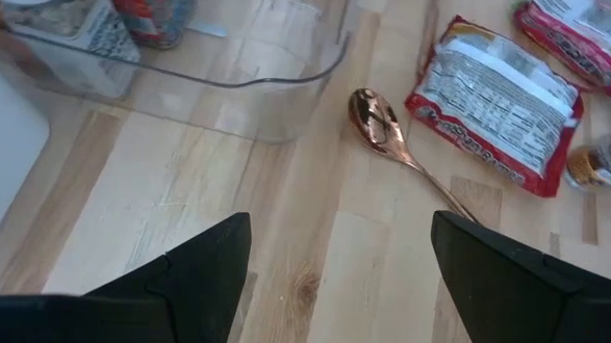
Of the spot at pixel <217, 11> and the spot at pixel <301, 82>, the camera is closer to the spot at pixel <301, 82>.
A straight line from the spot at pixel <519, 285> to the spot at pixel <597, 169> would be 272 millimetres long.
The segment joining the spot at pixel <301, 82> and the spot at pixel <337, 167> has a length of 112 millimetres.
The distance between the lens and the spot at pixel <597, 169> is 260 millimetres.
